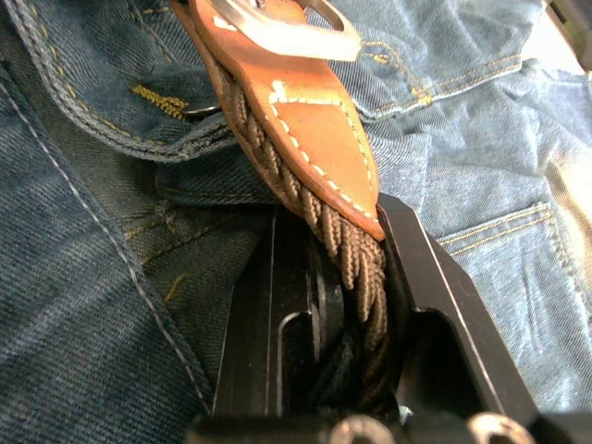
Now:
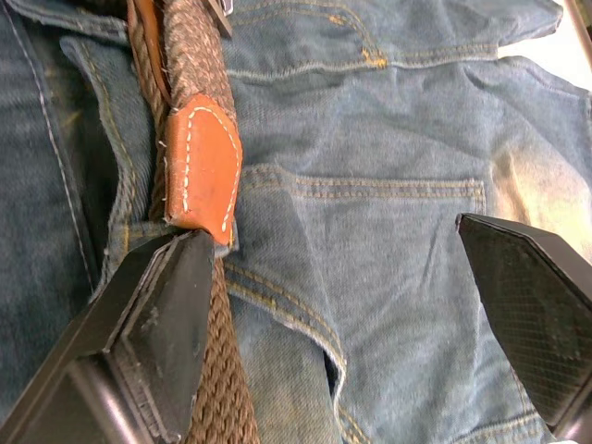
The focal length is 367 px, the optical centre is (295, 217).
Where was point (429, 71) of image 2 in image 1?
[468, 95]
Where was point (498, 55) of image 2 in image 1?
[520, 63]
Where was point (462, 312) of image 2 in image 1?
[574, 354]
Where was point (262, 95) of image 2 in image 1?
hidden
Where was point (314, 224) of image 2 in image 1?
hidden
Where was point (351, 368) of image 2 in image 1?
out of view
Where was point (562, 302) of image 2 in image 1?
on the gripper
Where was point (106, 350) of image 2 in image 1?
on the gripper
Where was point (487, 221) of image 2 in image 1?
on the gripper
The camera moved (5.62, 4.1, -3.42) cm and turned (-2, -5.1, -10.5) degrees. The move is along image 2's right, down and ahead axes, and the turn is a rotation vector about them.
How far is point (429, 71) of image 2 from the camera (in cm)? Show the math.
In image 1: (468, 95)
Lens distortion: small
Without the rotation = (468, 95) rotated by (2, 5.1, 10.5) degrees = (534, 113)
Shift in x = 534 - 429 = 105 px
Pixels from centre = 534 - 295 = 239 px
Depth = (focal length * move right - pixels from centre * move ahead) / shift = (367 * 5.62 - 239 * (-3.42)) / 105 = (2062.54 - (-817.38)) / 105 = 2879.92 / 105 = 27.4 cm
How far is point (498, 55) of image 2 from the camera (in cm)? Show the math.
In image 1: (520, 63)
Lens distortion: small
Without the rotation = (520, 63) rotated by (2, 5.1, 10.5) degrees = (599, 88)
Shift in x = 599 - 498 = 101 px
Pixels from centre = 599 - 295 = 304 px
Depth = (focal length * move right - pixels from centre * move ahead) / shift = (367 * 5.62 - 304 * (-3.42)) / 101 = (2062.54 - (-1039.68)) / 101 = 3102.22 / 101 = 30.7 cm
